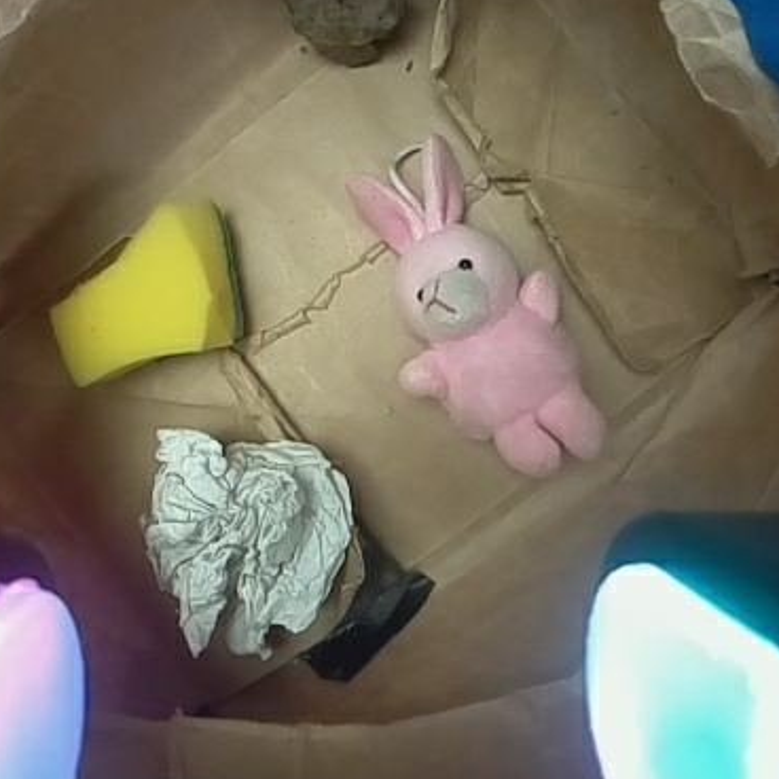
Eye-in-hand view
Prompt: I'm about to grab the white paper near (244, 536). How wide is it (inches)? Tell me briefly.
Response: Measured across, the white paper near (244, 536) comes to 2.3 in.

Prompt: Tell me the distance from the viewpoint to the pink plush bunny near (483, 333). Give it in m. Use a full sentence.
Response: Seen from the camera, the pink plush bunny near (483, 333) lies at a depth of 0.204 m.

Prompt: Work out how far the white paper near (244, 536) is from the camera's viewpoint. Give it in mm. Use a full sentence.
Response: Relative to the camera, the white paper near (244, 536) sits at a depth of 203 mm.

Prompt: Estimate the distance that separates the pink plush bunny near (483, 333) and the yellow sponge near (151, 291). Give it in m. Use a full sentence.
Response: The actual distance between the pink plush bunny near (483, 333) and the yellow sponge near (151, 291) is close to 0.099 m.

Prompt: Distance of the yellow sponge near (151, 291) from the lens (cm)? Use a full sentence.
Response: Measured from the camera, the yellow sponge near (151, 291) is 20.8 cm away.

